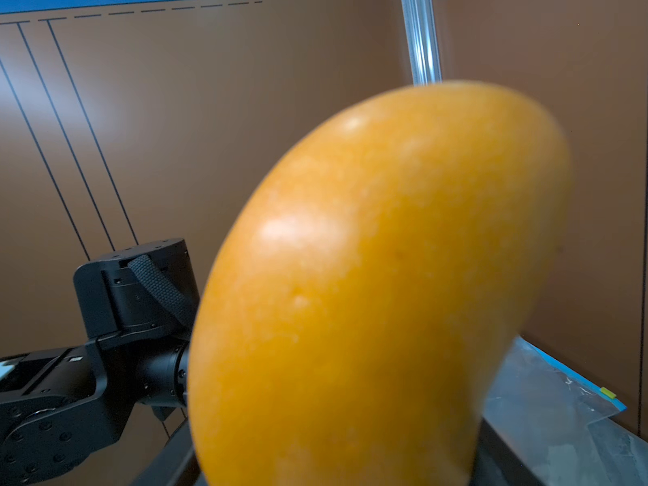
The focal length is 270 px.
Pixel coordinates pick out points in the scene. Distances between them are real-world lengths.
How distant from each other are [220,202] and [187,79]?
7.73 inches

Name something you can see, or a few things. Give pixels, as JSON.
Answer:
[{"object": "bag", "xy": [546, 400]}, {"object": "mango", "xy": [378, 273]}]

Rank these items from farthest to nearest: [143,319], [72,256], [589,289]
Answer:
[72,256] → [589,289] → [143,319]

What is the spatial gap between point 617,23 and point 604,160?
0.149 meters

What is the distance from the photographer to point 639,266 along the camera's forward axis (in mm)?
345

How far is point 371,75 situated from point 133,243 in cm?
54.1

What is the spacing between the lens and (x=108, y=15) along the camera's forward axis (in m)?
0.424

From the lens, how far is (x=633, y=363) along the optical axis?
1.257 ft

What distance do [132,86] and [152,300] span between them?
1.330 ft

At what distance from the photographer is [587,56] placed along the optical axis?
332 millimetres

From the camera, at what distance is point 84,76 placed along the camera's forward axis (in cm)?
42.8

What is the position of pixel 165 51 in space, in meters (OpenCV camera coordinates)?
(-0.256, -0.291, 0.451)

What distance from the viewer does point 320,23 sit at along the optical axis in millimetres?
513

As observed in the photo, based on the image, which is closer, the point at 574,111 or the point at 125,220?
the point at 574,111

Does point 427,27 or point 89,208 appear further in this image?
point 427,27

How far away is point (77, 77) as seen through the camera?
42.6 centimetres

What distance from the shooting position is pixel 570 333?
0.458 metres

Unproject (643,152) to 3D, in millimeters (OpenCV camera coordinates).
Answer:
(392, -103, 309)
